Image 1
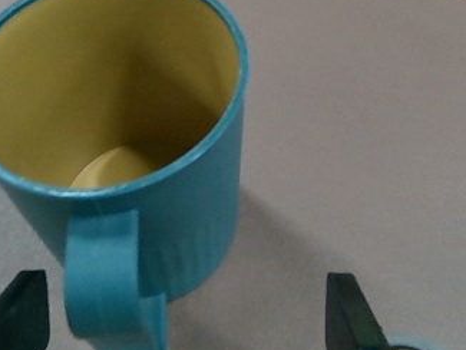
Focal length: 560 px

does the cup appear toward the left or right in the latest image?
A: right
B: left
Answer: B
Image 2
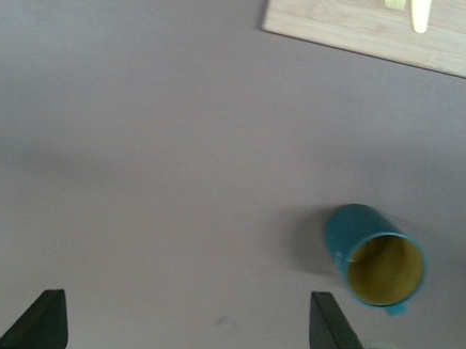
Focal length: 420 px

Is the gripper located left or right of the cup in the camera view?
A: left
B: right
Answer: A
